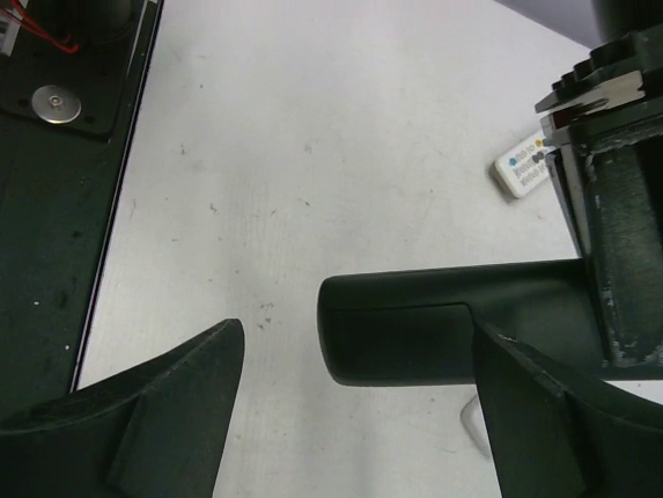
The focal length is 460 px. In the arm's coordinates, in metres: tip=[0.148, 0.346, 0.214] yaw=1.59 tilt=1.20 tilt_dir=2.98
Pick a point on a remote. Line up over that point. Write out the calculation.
Remote: pixel (414, 330)
Spot straight below the gripper: (325, 345)
Gap right in the image ≈ 0.027 m
Gap up in the image ≈ 0.004 m
Image right, in the arm's axes = (cos(yaw), sin(yaw)) = (cos(1.59), sin(1.59)) = (-0.019, 1.000)
Image up, in the arm's axes = (-sin(yaw), cos(yaw)) = (-1.000, -0.019)
Move = gap right × image right + gap up × image up = 0.027 × (-0.019, 1.000) + 0.004 × (-1.000, -0.019) = (-0.005, 0.027) m
New position = tip + move = (0.148, 0.346) + (-0.005, 0.027) = (0.143, 0.373) m
Distance to move = √((-0.005)² + 0.027²) = 0.027 m
Lined up before moving (within 0.02 m)? 0.027 ≥ 0.02, so no
